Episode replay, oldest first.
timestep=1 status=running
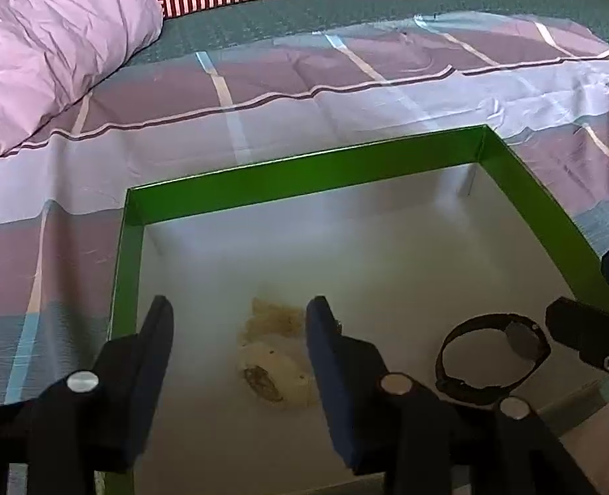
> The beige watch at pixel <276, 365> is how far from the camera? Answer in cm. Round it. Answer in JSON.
{"result_cm": 21}
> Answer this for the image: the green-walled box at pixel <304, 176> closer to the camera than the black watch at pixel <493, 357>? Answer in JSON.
{"result": false}
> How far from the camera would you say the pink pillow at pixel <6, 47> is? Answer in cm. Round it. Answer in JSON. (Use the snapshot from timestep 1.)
{"result_cm": 39}
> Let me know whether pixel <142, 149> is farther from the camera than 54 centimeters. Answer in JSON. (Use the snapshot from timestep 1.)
{"result": false}
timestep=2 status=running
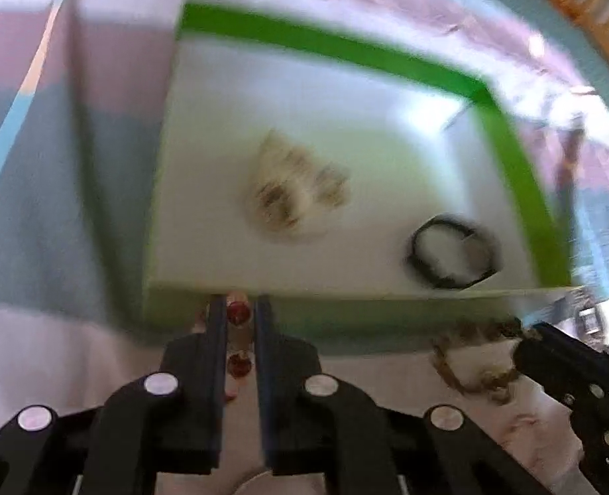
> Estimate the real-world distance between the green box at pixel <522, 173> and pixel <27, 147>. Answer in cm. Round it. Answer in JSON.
{"result_cm": 37}
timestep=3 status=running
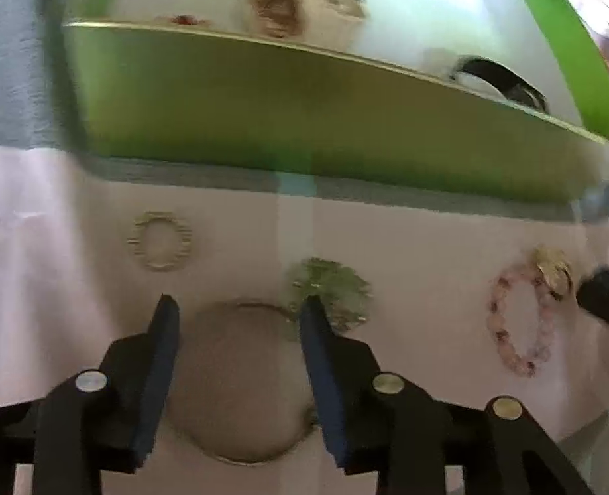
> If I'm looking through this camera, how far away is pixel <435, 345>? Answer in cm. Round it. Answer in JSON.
{"result_cm": 17}
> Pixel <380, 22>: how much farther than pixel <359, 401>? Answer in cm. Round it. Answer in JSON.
{"result_cm": 14}
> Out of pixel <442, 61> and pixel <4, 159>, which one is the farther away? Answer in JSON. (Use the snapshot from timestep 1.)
{"result": "pixel <442, 61>"}
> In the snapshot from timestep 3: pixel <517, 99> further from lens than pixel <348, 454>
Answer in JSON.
{"result": true}
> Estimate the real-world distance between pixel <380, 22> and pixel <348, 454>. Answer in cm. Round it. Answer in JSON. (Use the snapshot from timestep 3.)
{"result_cm": 23}
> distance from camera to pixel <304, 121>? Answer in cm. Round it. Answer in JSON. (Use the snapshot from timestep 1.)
{"result_cm": 44}
